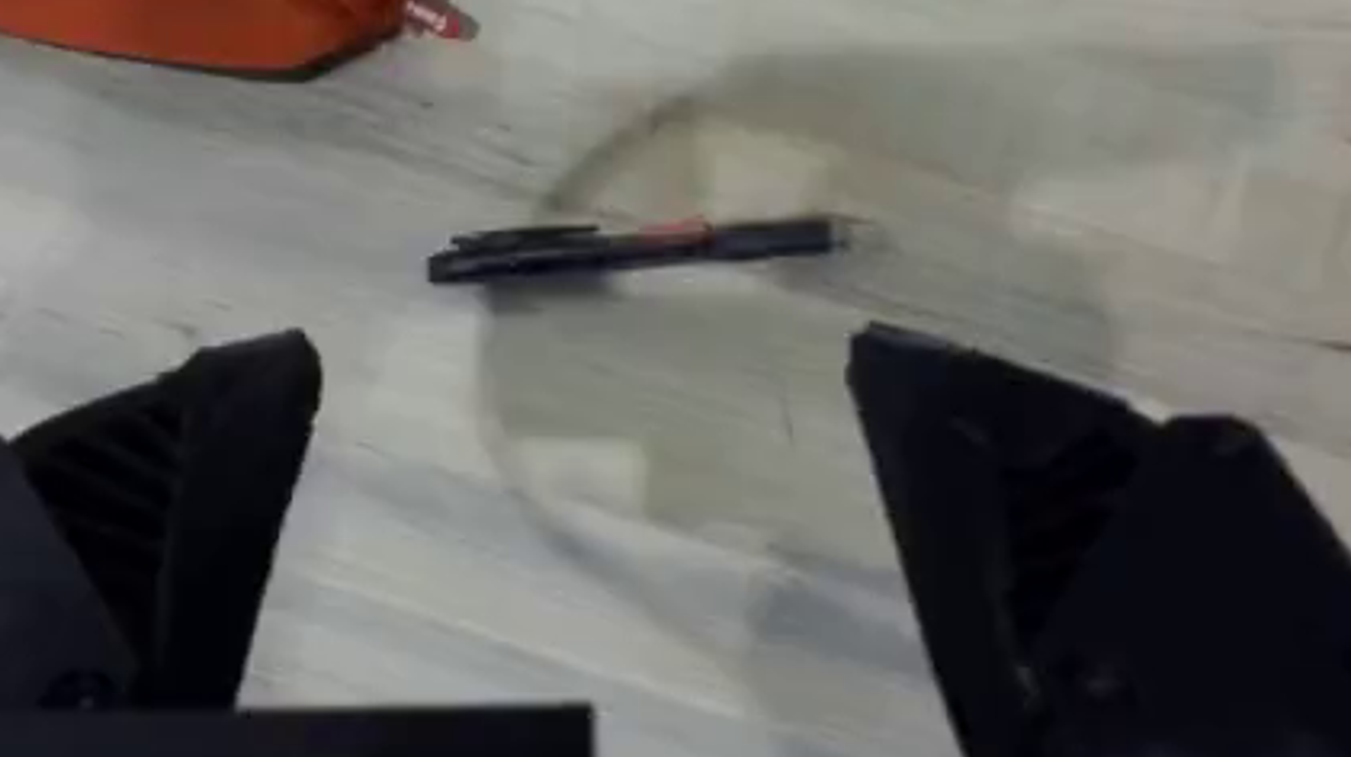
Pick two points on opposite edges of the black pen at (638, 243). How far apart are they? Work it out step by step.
True size ≈ 13.2 cm
Endpoints: (430, 260), (845, 228)
Size in pixels = √((845 − 430)² + (260 − 228)²) = 416 px
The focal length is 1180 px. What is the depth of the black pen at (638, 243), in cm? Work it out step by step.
Distance from the camera = focal length × true size / size in pixels = 1180 × 13.2 / 416 = 37.4 cm
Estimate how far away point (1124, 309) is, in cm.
36.4
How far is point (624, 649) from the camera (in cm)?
39.4
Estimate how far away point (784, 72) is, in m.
0.365
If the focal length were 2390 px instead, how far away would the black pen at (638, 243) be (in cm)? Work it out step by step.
Distance from the camera = focal length × true size / size in pixels = 2390 × 13.2 / 416 = 75.8 cm
